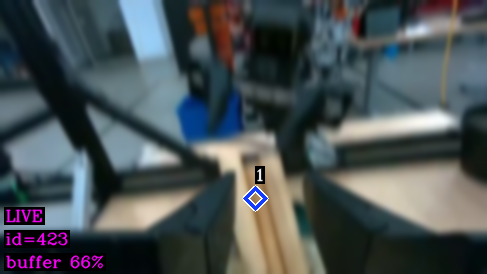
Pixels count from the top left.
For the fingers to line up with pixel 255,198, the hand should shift 0.003 m left.
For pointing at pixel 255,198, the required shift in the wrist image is down.
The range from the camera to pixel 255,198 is 0.186 m.
